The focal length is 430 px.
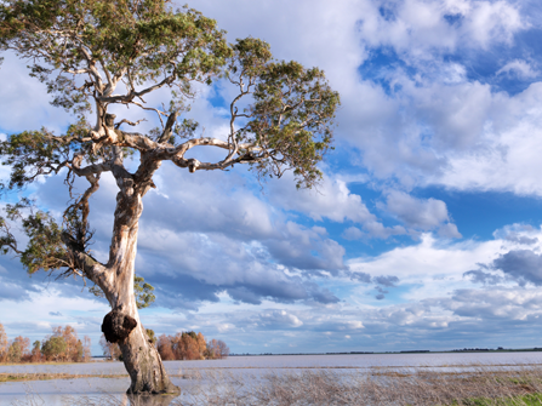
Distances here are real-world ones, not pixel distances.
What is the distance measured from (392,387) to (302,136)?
13712mm

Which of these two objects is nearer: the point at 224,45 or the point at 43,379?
the point at 224,45

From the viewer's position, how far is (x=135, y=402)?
67.9 feet

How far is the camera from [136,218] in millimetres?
24724

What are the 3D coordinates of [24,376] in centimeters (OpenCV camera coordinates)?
(-2342, 1681, 4387)

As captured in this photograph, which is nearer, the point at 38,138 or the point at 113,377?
the point at 38,138

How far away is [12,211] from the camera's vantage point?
79.0 feet

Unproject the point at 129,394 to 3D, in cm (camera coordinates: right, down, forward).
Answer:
(-732, 1009, 2324)

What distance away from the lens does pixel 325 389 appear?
20.3 metres

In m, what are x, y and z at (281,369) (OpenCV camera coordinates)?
(1.66, 22.51, 57.73)

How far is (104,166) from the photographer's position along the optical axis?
25.1 metres

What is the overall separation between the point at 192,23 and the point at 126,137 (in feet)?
23.4

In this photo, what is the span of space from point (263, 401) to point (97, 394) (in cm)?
1246

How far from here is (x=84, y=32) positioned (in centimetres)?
2293

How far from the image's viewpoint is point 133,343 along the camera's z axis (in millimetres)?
23380

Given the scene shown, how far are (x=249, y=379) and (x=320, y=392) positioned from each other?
575 inches

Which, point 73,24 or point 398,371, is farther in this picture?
point 398,371

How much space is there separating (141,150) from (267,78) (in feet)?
26.0

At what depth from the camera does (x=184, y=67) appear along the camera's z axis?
22220mm

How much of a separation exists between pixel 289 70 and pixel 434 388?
18016 millimetres

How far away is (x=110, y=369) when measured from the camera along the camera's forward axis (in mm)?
65867
